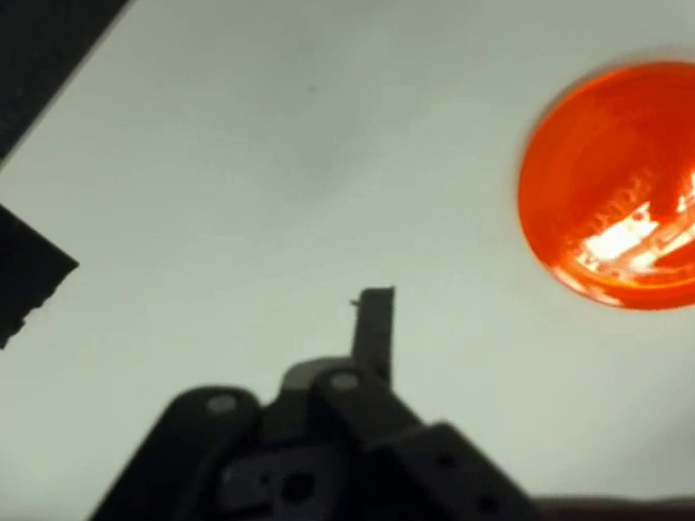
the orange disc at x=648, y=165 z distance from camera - 18.6cm.
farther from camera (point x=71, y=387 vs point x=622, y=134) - Point x=71, y=387.
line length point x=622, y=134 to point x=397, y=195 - 5.9cm.
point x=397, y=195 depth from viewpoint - 20.2cm.
